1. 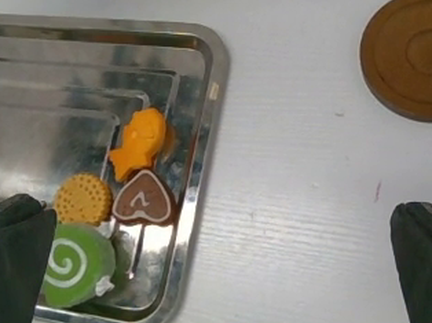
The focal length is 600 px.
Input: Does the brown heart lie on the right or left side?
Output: left
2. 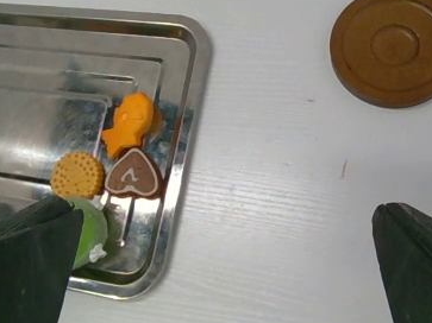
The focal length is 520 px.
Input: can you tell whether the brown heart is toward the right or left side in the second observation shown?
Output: left
